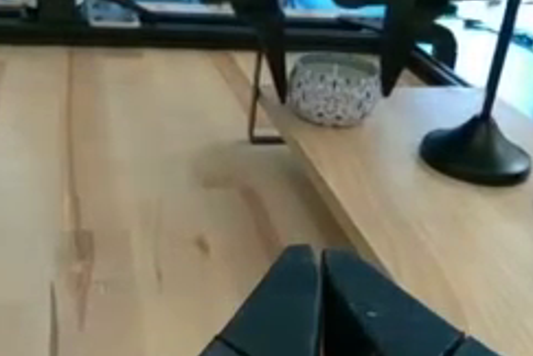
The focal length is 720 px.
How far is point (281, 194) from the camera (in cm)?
48.2
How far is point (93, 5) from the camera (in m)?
0.753
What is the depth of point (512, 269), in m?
0.338
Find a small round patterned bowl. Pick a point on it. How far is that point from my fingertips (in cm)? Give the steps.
Where the fingertips would meet: pixel (336, 289), depth ≈ 10.9 cm
Small round patterned bowl: pixel (336, 86), depth ≈ 46.2 cm
Forward = object depth − fingertip depth = 46.2 − 10.9 = 35.3 cm
Right of the fingertips ≈ 3.4 cm
Down from the fingertips ≈ -7.0 cm
Straight-line distance = √(forward² + right² + down²) = √(35.3² + 3.4² + (-7.0)²) = 36.1 cm
